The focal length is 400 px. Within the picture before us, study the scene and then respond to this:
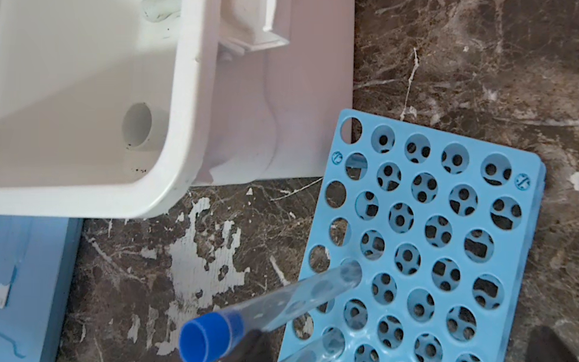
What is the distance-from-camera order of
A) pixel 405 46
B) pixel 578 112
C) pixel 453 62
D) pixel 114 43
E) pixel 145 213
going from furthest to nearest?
pixel 114 43 → pixel 405 46 → pixel 453 62 → pixel 578 112 → pixel 145 213

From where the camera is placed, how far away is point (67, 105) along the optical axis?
43.9cm

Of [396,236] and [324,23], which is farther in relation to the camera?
[324,23]

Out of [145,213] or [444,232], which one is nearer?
[145,213]

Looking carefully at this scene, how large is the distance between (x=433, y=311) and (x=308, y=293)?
0.072 meters

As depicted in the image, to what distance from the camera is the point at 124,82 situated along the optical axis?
477 mm

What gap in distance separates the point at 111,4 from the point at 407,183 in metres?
0.383

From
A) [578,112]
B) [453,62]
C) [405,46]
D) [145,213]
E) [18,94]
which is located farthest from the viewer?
[18,94]

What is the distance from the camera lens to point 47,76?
1.399ft

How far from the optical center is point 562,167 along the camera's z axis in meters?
0.218

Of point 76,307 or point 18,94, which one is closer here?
point 18,94

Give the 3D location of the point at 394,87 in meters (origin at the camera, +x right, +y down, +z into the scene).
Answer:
(0.082, -0.067, 0.294)

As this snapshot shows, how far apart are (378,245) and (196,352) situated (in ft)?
0.403

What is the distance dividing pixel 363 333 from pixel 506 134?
0.149 meters

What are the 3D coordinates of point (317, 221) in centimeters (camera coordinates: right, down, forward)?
(2.1, 2.4, 26.4)

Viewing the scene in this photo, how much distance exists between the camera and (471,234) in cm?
20.5

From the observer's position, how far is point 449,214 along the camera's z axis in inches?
8.19

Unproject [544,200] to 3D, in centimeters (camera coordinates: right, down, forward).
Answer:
(16.1, 1.4, 22.4)

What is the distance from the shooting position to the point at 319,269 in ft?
0.881

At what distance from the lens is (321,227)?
26.2 cm

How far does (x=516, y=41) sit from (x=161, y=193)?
0.230 m

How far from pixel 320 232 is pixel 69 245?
356mm

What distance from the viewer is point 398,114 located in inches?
11.44
